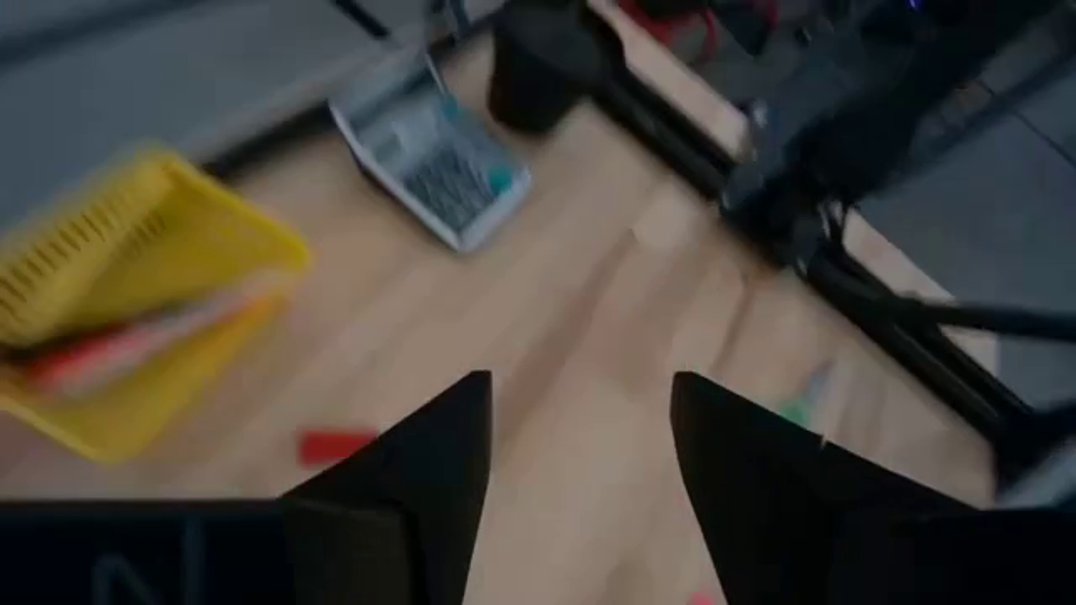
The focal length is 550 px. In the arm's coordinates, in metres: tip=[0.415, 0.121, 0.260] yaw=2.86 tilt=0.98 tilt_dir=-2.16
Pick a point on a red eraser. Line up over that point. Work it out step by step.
Red eraser: pixel (327, 446)
Spot straight below the gripper: (375, 566)
Gap right in the picture ≈ -0.040 m
Gap up in the picture ≈ 0.064 m
Picture right, in the arm's axes = (cos(yaw), sin(yaw)) = (cos(2.86), sin(2.86)) = (-0.961, 0.278)
Picture up, in the arm's axes = (-sin(yaw), cos(yaw)) = (-0.278, -0.961)
Move = gap right × picture right + gap up × picture up = -0.040 × (-0.961, 0.278) + 0.064 × (-0.278, -0.961) = (0.021, -0.073) m
Goal = tip + move = (0.415, 0.121) + (0.021, -0.073) = (0.436, 0.048) m
Length of the move = √(0.021² + (-0.073)²) = 0.076 m
Lined up to begin with (within 0.02 m)? 0.076 ≥ 0.02, so no
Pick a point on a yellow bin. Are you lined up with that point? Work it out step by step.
Yellow bin: pixel (155, 237)
Spot straight below the gripper: (375, 566)
Gap right in the picture ≈ -0.169 m
Gap up in the picture ≈ 0.179 m
Picture right, in the arm's axes = (cos(yaw), sin(yaw)) = (cos(2.86), sin(2.86)) = (-0.961, 0.278)
Picture up, in the arm's axes = (-sin(yaw), cos(yaw)) = (-0.278, -0.961)
Move = gap right × picture right + gap up × picture up = -0.169 × (-0.961, 0.278) + 0.179 × (-0.278, -0.961) = (0.113, -0.219) m
Goal = tip + move = (0.415, 0.121) + (0.113, -0.219) = (0.528, -0.098) m
Length of the move = √(0.113² + (-0.219)²) = 0.246 m
Lined up (within 0.02 m)? 0.246 ≥ 0.02, so no
